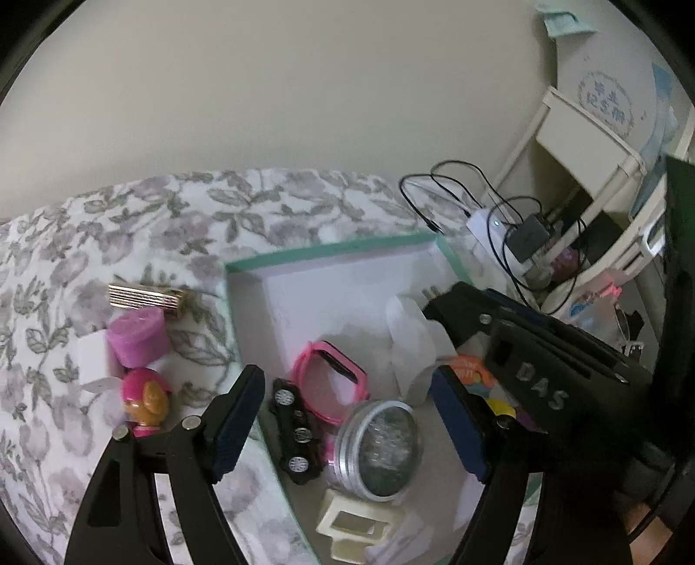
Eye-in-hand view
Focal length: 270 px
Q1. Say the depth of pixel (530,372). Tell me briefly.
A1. The distance between the lens and pixel (530,372) is 64 millimetres.

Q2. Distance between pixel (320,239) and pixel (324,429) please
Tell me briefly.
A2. The estimated distance from pixel (324,429) to pixel (320,239) is 186 millimetres.

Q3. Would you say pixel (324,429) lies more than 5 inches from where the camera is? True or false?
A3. true

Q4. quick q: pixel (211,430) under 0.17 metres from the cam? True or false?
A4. true

